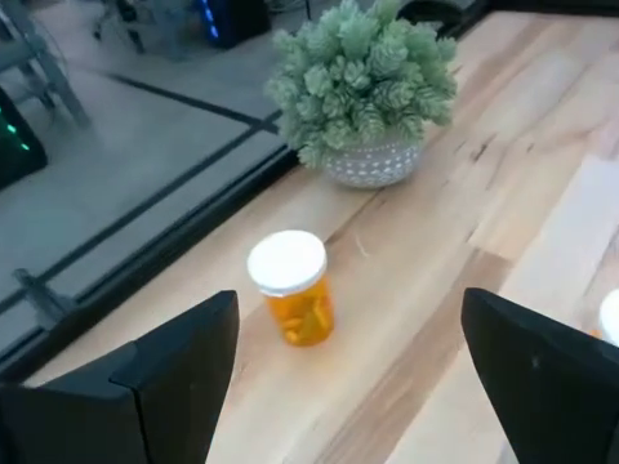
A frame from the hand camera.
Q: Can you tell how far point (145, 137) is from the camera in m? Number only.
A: 2.042
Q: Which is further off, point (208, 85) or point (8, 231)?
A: point (208, 85)
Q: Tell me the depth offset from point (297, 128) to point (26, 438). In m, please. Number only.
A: -0.301
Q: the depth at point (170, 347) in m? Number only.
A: 0.072
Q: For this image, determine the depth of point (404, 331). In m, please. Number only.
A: 0.278
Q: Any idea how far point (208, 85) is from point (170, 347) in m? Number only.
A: 2.505
